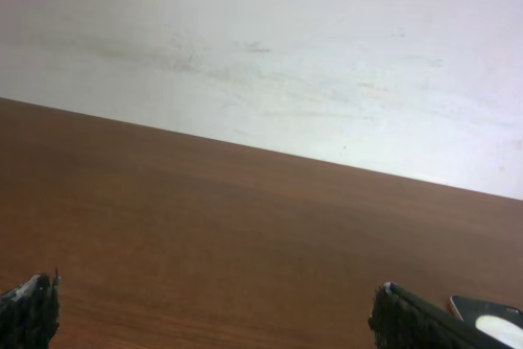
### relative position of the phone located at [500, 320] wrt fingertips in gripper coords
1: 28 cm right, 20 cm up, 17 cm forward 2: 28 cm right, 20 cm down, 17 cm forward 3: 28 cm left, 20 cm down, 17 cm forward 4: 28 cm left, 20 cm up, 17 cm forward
2

